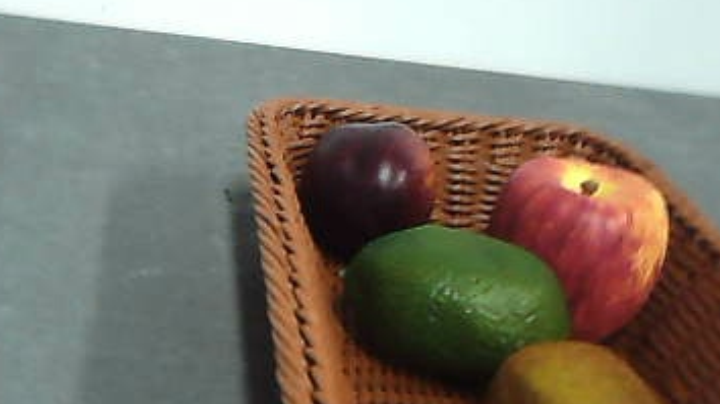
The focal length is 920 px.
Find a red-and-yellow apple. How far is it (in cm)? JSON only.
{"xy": [592, 218], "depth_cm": 35.4}
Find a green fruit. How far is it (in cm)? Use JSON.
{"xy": [442, 299], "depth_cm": 32.5}
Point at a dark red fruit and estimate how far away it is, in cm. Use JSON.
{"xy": [371, 175], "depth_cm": 39.4}
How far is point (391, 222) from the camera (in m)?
0.399
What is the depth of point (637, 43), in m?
0.757
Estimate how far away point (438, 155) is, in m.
0.456
